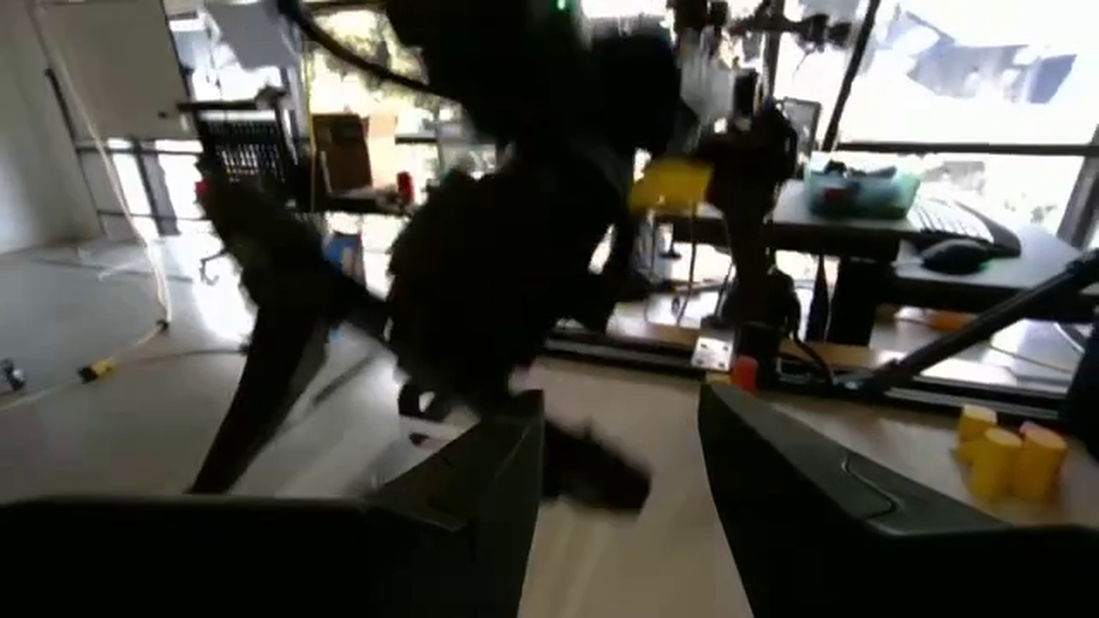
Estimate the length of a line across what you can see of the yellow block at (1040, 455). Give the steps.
Actual size ≈ 6.9 cm
Edge pixels: (1029, 498), (1048, 430)
Size in the image = √((1048 - 1029)² + (498 - 430)²) = 71 px
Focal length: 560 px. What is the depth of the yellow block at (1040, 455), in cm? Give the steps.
Distance from the camera = focal length · actual size / size in the image = 560 · 6.9 / 71 = 54.4 cm
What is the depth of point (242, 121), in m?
2.259
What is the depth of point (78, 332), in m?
2.932
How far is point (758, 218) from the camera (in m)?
0.527
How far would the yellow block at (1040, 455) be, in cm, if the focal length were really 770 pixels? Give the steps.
Distance from the camera = focal length · actual size / size in the image = 770 · 6.9 / 71 = 74.8 cm
